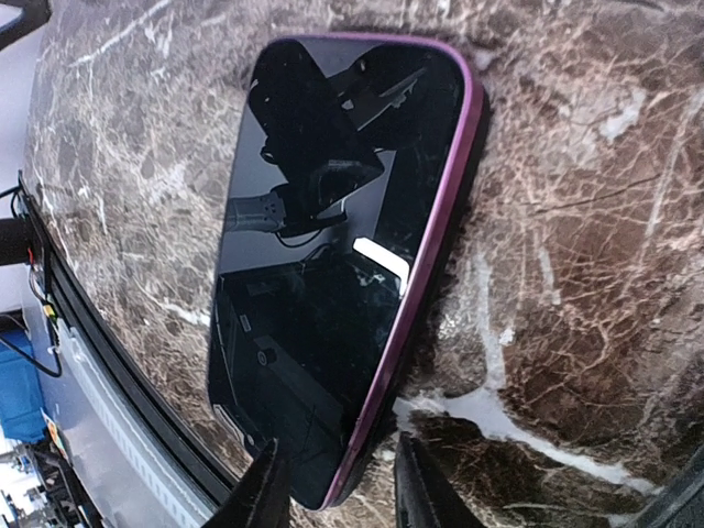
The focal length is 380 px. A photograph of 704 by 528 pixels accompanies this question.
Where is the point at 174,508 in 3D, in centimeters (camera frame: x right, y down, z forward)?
(-12.7, 18.4, 22.6)

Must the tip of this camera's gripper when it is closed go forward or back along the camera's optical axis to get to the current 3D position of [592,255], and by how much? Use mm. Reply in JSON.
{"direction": "back", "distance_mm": 19}

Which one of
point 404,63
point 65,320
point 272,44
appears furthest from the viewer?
point 65,320

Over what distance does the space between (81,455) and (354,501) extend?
0.526 m

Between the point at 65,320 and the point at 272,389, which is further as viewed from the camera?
the point at 65,320

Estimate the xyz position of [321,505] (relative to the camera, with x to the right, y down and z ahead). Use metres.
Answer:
(-0.007, 0.081, 0.110)

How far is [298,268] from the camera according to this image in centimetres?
10.3

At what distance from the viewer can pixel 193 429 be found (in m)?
0.185

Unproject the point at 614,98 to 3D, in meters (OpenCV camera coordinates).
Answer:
(0.063, -0.038, 0.065)

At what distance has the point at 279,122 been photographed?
0.324 ft

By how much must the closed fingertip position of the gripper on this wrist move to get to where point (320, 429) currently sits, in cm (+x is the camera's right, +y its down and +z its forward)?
(-0.7, -0.2, 1.3)

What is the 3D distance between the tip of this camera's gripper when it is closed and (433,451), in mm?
30

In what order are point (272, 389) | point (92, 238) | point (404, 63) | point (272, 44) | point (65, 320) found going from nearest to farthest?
point (404, 63)
point (272, 44)
point (272, 389)
point (92, 238)
point (65, 320)

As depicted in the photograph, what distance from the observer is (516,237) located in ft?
0.277

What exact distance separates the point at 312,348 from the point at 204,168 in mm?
92

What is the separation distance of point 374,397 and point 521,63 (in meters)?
0.093

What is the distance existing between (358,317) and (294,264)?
0.024 m

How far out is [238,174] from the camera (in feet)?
0.372

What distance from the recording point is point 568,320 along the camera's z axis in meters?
0.079

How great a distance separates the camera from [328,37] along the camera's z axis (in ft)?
0.276

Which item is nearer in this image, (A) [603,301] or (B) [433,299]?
(A) [603,301]

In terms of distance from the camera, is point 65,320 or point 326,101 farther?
point 65,320

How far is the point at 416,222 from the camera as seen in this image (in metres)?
0.080

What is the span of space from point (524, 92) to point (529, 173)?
0.020 m

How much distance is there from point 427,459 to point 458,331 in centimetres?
3.4

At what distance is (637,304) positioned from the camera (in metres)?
0.069

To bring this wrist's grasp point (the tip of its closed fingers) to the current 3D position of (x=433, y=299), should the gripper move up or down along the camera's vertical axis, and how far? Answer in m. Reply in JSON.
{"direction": "up", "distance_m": 0.043}
